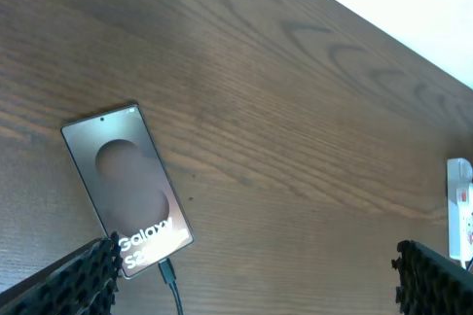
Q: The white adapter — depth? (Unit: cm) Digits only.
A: 61.5
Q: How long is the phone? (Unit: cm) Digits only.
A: 16.0
